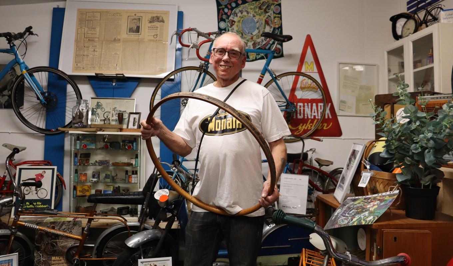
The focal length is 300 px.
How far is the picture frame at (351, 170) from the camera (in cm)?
168.9
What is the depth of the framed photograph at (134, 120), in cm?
314.5
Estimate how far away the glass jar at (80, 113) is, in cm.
303.3
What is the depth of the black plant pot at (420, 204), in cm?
138.0
